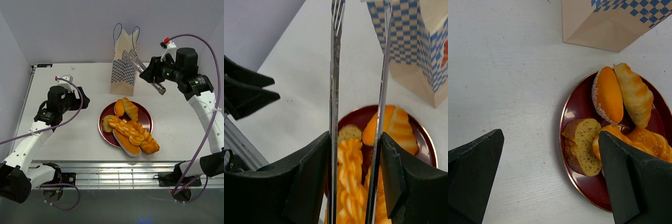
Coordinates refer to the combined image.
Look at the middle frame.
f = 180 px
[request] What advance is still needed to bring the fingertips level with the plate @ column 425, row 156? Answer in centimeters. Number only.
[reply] 11.6
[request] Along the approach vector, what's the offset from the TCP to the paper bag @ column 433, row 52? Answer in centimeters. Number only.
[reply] 14.9
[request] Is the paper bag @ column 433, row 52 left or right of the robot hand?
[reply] right
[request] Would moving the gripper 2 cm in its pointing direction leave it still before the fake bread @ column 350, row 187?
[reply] Yes.
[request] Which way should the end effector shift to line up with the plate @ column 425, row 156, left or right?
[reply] right
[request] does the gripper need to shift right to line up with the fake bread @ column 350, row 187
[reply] No.
